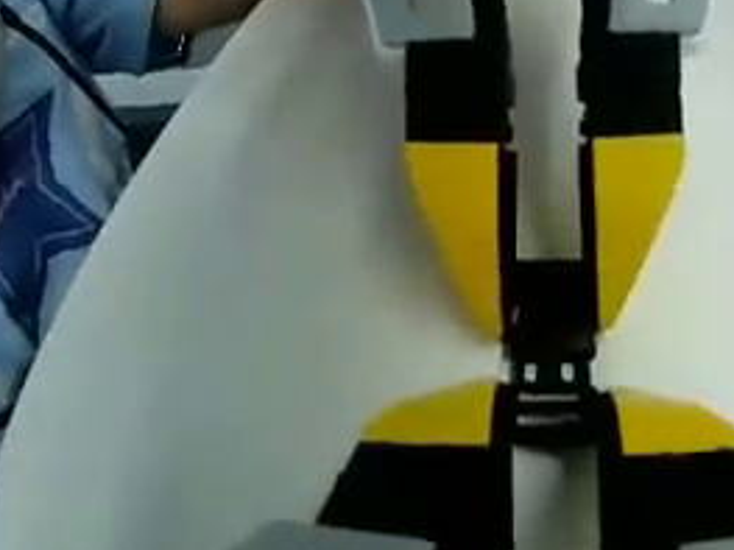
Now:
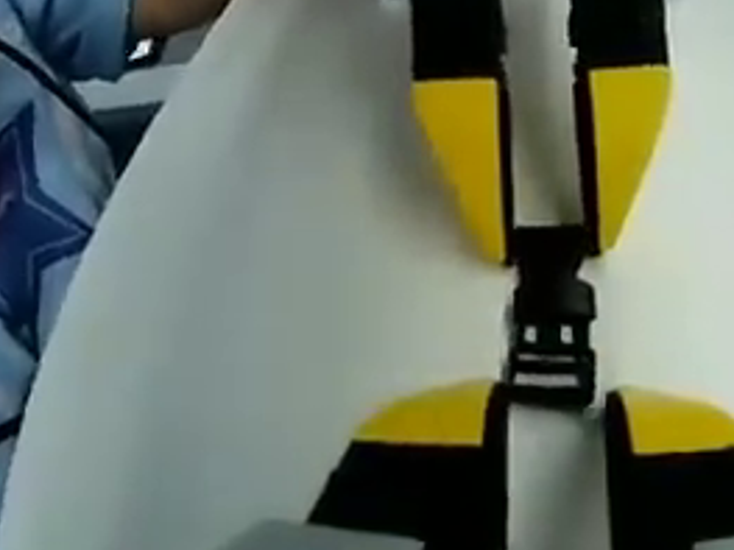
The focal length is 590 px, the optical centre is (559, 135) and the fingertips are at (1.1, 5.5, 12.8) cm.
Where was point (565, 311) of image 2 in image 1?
[566, 349]
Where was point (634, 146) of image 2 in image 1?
[639, 225]
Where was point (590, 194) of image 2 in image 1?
[590, 271]
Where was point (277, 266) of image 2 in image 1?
[272, 287]
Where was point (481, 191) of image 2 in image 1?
[475, 262]
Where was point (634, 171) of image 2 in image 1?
[638, 250]
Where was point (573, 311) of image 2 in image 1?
[574, 349]
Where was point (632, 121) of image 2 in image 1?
[637, 197]
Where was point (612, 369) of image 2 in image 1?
[609, 380]
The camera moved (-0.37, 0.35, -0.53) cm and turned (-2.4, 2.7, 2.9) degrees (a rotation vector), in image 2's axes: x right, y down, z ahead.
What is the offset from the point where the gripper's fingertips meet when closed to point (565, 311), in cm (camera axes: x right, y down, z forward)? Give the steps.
In image 1: (566, 349)
Lens distortion: small
Without the rotation = (566, 349) rotated by (2.4, -2.7, -2.9) degrees = (548, 322)
Parallax in x = 548 - 565 = -17 px
Pixels from centre = 548 - 559 = -11 px
Depth = (focal length * move right - pixels from centre * move ahead) / parallax = (590 * (-0.37) - (-11) * (-0.53)) / (-17) = (-218.3 - 5.83) / (-17) = -224.13 / (-17) = 13.2 cm
Right of the camera: about 0.1 cm
Down from the camera: about 4.1 cm
Offset = (right, down, depth) - fingertips = (0.1, 4.1, 13.2) - (1.1, 5.5, 12.8) = (-1.0, -1.4, 0.4) cm
Would closing now pinch that exact spot? maybe
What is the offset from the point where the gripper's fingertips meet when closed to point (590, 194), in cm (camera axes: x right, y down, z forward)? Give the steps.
In image 1: (590, 271)
Lens distortion: too large to triangulate
Depth by eye: about 15.5 cm
Right of the camera = (x - centre x) * depth / focal length = (590 - 559) * 15.5 / 590 = 0.8 cm
Down from the camera = (y - centre y) * depth / focal length = (194 - 135) * 15.5 / 590 = 1.6 cm
Offset = (right, down, depth) - fingertips = (0.8, 1.6, 15.5) - (1.1, 5.5, 12.8) = (-0.3, -3.9, 2.7) cm
Would closing now pinch that exact spot? no
